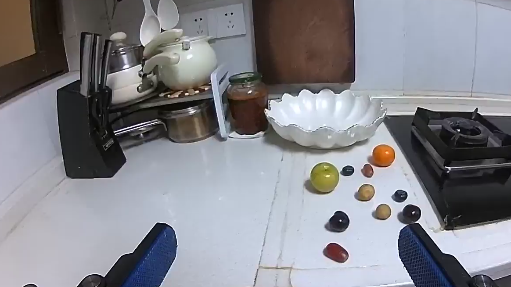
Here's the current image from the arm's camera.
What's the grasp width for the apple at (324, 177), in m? 0.048 meters
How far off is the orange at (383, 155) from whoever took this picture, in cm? 48.7 centimeters
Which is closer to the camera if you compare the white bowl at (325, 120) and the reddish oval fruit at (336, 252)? the reddish oval fruit
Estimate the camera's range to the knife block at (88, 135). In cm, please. 48.1 centimeters
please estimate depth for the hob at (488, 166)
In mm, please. 435 millimeters
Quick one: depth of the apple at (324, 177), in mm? 423 millimeters
